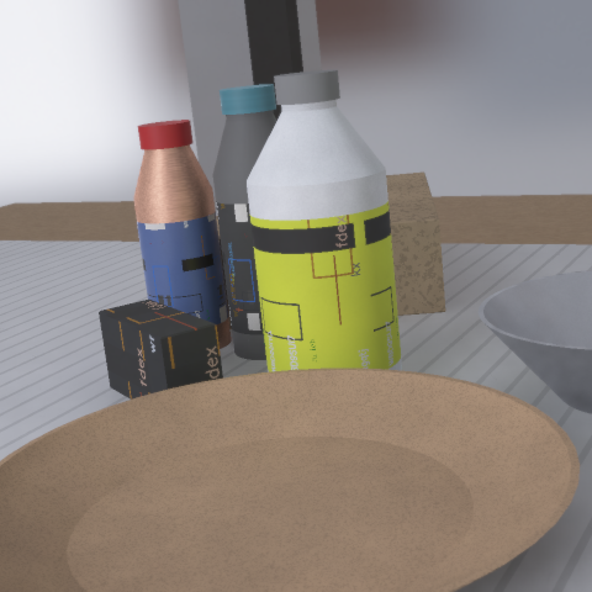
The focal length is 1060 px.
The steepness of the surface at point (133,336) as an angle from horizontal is 90 deg.
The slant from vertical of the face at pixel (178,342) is 1 deg.
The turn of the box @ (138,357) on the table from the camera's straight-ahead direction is 31 deg.
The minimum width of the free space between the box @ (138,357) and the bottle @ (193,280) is 1.2 in.
